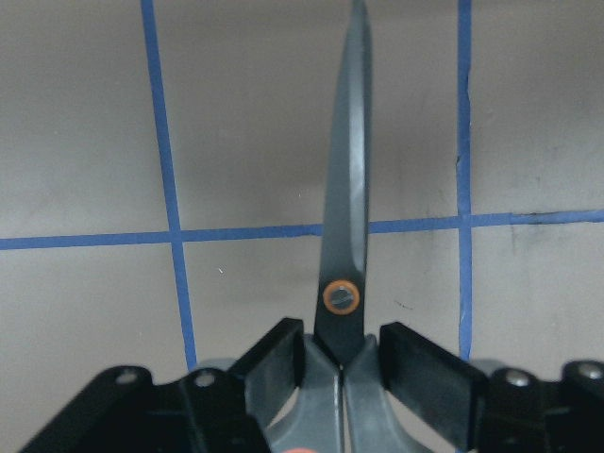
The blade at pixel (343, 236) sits 0.139 m from the camera.
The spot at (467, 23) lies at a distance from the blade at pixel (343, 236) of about 0.261 m.
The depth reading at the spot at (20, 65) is 0.345 m.
